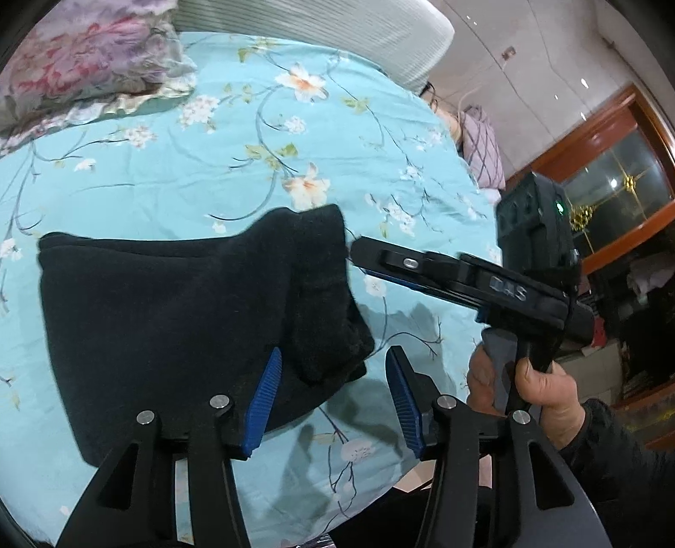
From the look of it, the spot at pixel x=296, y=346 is 15.3 centimeters from the camera.
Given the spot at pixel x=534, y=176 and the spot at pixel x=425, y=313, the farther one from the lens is the spot at pixel x=425, y=313.
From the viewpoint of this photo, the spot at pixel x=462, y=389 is 28.5 centimeters away.
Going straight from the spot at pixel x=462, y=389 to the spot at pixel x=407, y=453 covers 11.4 centimeters.
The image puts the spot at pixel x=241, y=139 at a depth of 28.1 centimeters.
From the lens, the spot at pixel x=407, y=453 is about 22.1 centimeters away.
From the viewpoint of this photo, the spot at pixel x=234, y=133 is 28.0 centimeters away.
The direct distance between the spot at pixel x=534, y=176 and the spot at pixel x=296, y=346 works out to 18.7 centimeters.
